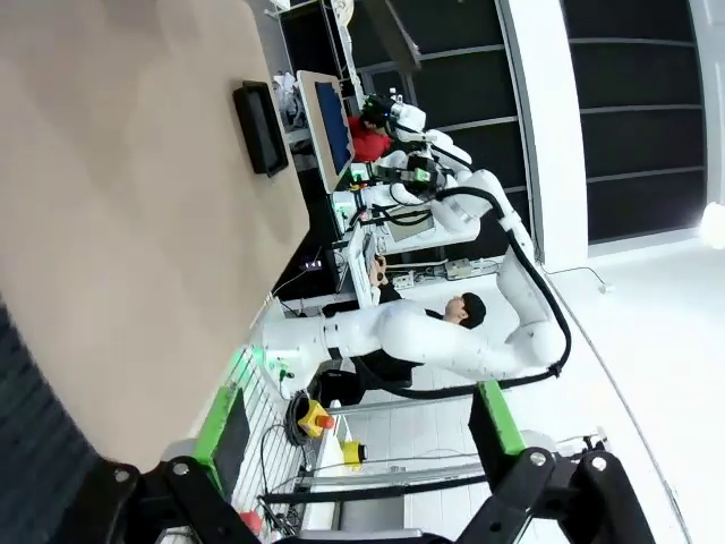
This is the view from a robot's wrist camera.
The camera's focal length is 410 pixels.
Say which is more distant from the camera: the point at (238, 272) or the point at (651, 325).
the point at (651, 325)

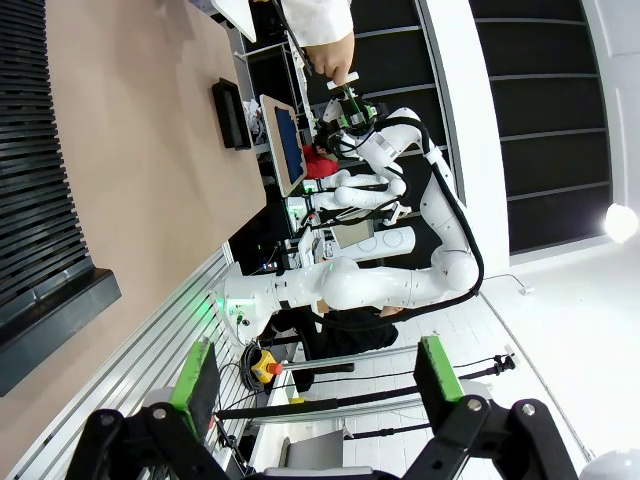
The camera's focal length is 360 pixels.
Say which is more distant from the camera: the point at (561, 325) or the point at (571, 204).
the point at (571, 204)

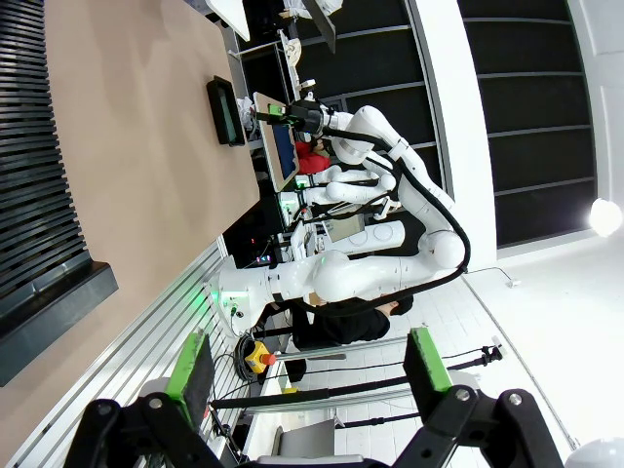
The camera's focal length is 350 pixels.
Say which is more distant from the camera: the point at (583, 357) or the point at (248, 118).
the point at (583, 357)

